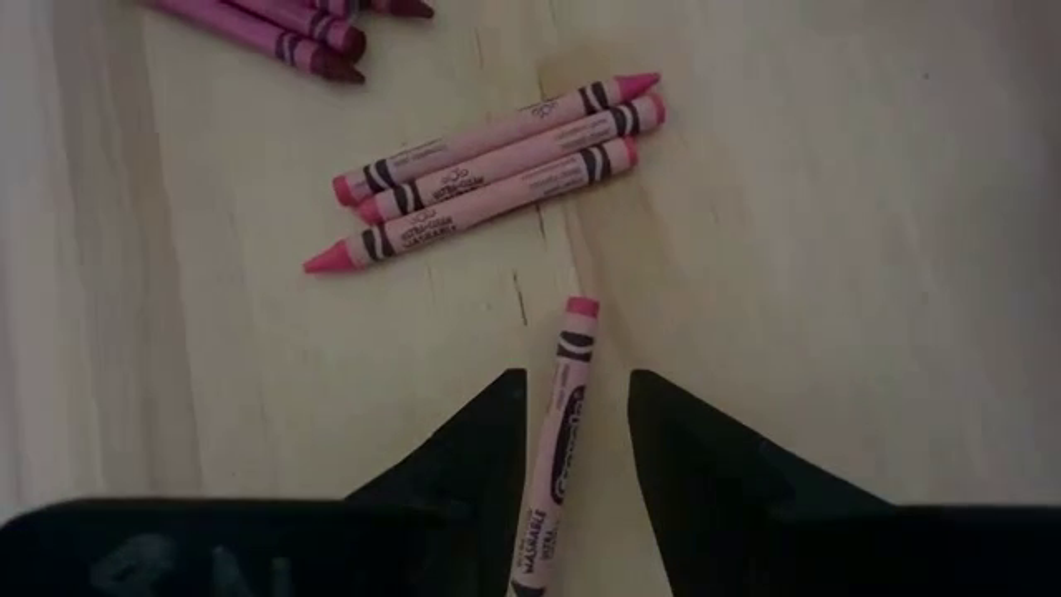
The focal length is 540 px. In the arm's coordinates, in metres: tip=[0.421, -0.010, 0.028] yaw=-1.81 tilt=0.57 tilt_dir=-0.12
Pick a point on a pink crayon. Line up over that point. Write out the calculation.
Pink crayon: at (564, 417)
Where the gripper would land: (582, 401)
Gap right in the image ≈ -0.005 m
Gap up in the image ≈ -0.004 m
Image right, in the arm's axes = (cos(yaw), sin(yaw)) = (cos(-1.81), sin(-1.81)) = (-0.237, -0.972)
Image up, in the arm's axes = (-sin(yaw), cos(yaw)) = (0.972, -0.237)
Move = gap right × image right + gap up × image up = -0.005 × (-0.237, -0.972) + (-0.004) × (0.972, -0.237) = (-0.003, 0.006) m
New position = tip + move = (0.421, -0.010) + (-0.003, 0.006) = (0.418, -0.004) m
Distance to move = √((-0.003)² + 0.006²) = 0.007 m
Lined up to begin with (within 0.02 m)? 0.007 < 0.02, so yes
